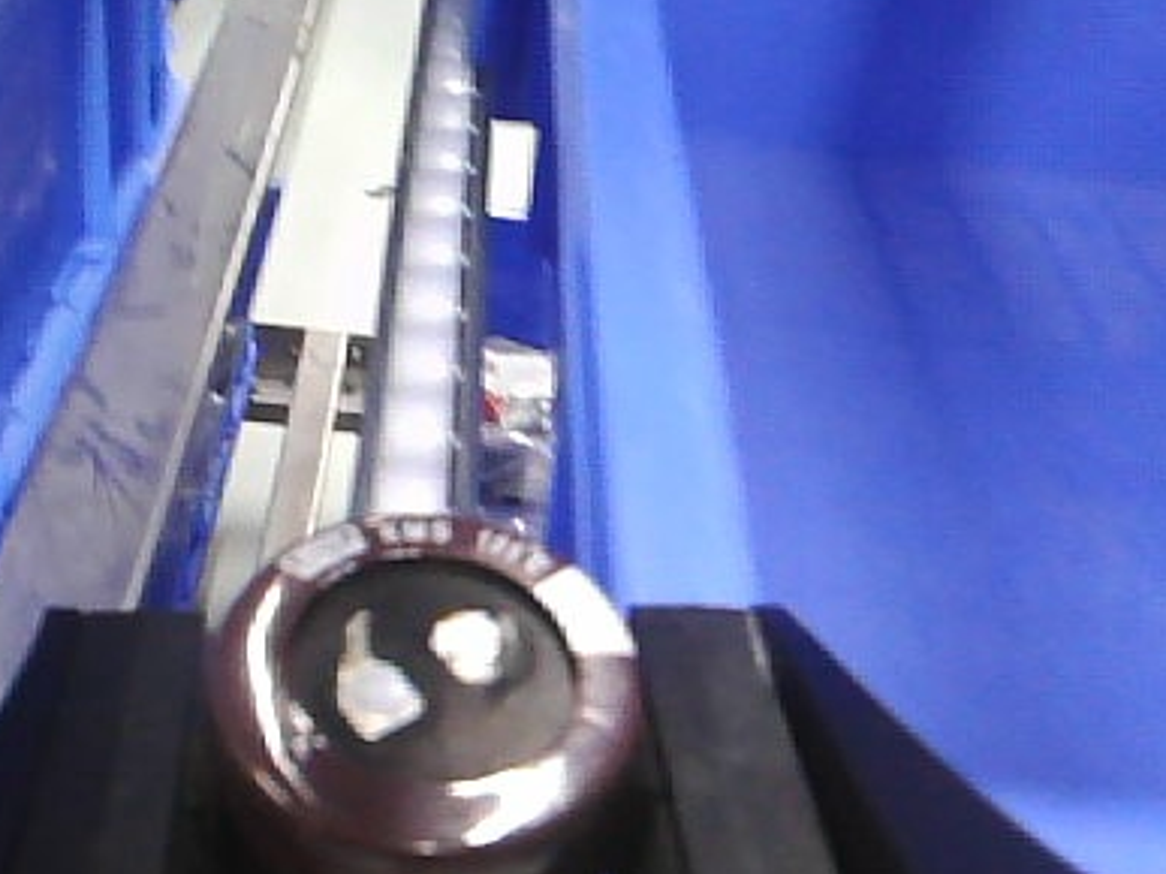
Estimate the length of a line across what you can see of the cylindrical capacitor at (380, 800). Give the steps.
True span ≈ 2.4 cm
Opposite edges: (230, 800), (616, 800)
Span in pixels = 616 - 230 = 386 px
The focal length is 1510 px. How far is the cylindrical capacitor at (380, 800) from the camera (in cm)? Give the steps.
Distance from the camera = focal length · true span / span in pixels = 1510 · 2.4 / 386 = 9.4 cm
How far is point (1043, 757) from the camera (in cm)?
35.2
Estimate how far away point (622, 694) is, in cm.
9.8
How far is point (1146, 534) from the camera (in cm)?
42.0
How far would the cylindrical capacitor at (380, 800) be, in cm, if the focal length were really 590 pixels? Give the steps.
Distance from the camera = focal length · true span / span in pixels = 590 · 2.4 / 386 = 3.7 cm
